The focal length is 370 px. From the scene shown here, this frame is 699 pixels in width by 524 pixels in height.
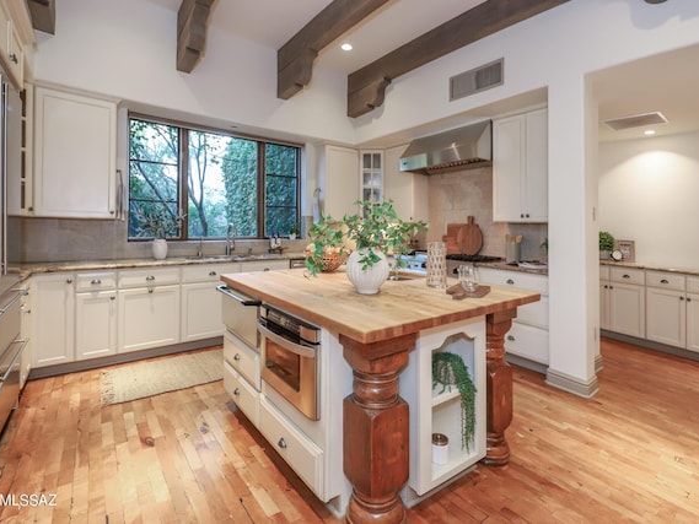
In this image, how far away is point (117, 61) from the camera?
3.27 m

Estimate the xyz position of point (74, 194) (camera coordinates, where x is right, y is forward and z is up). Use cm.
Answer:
(-236, 313, 58)

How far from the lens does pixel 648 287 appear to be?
381 cm

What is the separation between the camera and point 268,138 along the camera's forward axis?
4669 mm

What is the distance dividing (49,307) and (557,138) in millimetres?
4201

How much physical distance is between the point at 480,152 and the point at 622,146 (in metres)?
2.06

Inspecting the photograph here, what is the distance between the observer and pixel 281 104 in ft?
14.3

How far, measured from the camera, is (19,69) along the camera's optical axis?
2.55 meters

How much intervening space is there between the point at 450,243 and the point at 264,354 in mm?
3121

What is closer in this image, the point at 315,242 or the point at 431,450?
the point at 431,450

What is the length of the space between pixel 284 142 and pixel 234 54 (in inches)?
46.1

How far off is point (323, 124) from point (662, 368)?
4.31 metres

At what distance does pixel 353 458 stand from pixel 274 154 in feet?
13.7

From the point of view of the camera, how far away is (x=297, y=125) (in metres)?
4.50

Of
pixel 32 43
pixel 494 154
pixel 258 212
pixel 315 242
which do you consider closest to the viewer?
pixel 315 242

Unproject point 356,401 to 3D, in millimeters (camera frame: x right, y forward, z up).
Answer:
(28, 1462, -551)

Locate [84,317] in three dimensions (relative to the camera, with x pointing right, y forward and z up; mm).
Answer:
(-2222, 3066, -463)

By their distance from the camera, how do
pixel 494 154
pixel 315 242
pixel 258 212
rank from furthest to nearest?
pixel 258 212 → pixel 494 154 → pixel 315 242

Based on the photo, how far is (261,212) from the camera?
4.72 metres

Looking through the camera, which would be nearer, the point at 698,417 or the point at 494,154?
the point at 698,417

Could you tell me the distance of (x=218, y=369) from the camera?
10.5 ft

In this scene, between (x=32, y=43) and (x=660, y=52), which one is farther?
(x=32, y=43)

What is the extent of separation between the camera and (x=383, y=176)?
16.8ft
